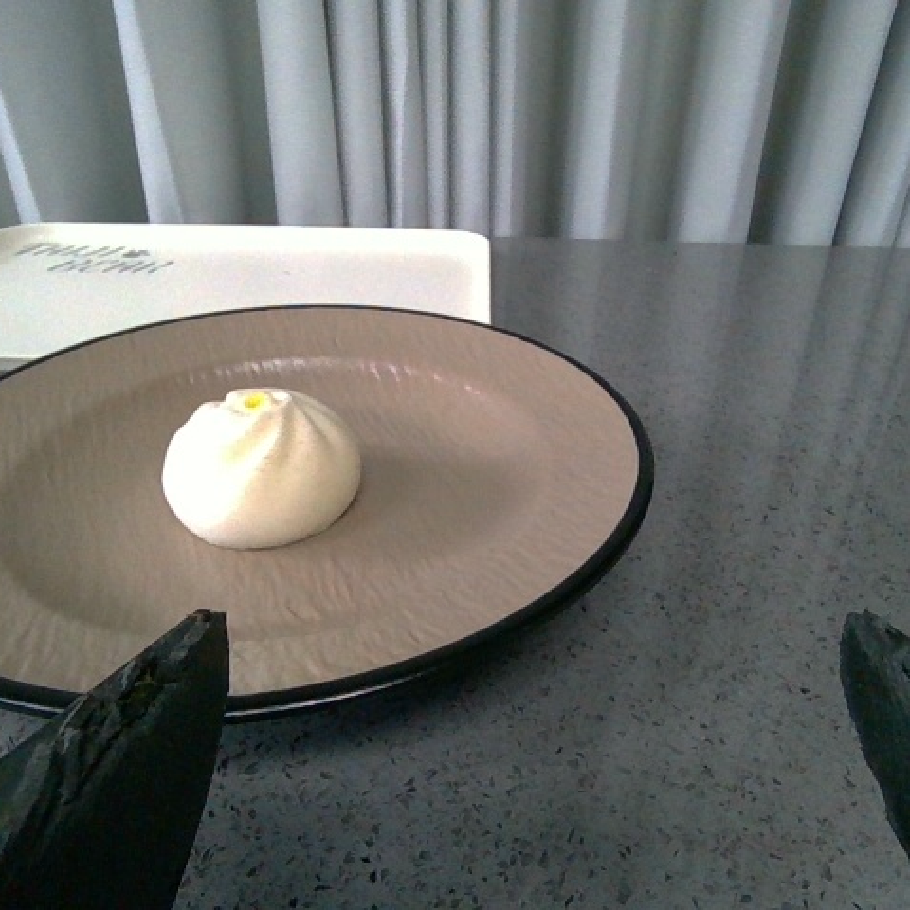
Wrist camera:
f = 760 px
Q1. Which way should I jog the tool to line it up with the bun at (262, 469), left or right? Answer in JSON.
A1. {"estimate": "left"}

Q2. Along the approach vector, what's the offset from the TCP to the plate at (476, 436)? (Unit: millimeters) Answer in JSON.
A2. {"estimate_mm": 165}

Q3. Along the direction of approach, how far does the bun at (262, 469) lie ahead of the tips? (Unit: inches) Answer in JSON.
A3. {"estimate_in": 4.2}

